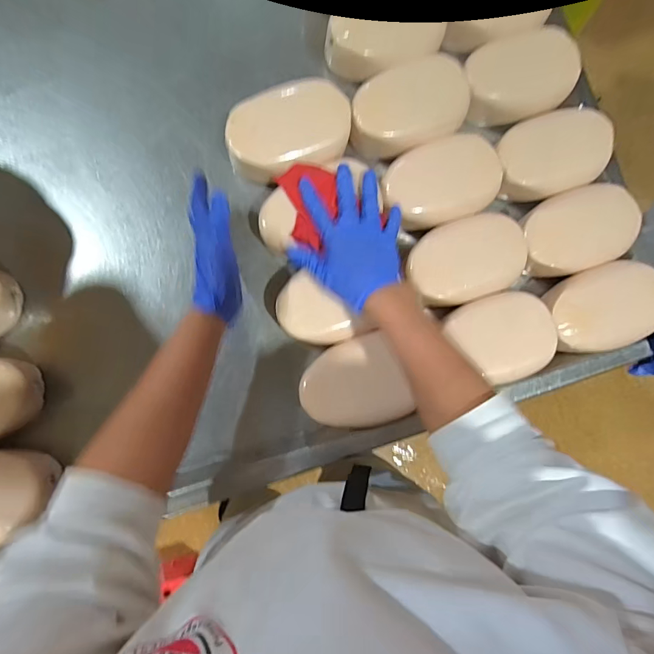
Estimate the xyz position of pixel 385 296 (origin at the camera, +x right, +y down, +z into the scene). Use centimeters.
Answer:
(5.6, -2.9, 41.0)

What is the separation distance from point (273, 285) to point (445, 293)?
0.217 meters

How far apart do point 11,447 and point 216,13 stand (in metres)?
0.591

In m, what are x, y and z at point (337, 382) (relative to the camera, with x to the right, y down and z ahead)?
(0.012, 0.065, 0.494)

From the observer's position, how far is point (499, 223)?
19.91 inches

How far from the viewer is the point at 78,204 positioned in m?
0.521

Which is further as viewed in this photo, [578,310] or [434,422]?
[578,310]

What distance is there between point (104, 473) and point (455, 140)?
0.512 m

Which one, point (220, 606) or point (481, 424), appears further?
point (481, 424)

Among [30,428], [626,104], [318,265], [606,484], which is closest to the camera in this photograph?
[606,484]

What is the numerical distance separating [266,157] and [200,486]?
39.3cm

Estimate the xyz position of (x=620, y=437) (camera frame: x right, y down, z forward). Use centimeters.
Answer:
(95.9, 36.2, 138.8)

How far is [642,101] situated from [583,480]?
183.3cm

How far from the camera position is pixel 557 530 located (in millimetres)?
267

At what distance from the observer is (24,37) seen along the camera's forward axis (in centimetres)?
52.9

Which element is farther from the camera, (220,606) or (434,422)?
(434,422)

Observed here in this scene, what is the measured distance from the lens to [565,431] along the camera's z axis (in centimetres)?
134.8

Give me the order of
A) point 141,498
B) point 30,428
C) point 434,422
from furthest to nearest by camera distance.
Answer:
point 30,428 > point 434,422 > point 141,498

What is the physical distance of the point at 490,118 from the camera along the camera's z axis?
570 millimetres

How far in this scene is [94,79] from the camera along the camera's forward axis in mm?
533

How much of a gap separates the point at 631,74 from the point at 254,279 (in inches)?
73.03

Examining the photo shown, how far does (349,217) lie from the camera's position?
47.5cm

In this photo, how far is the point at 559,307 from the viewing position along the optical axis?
0.513 meters
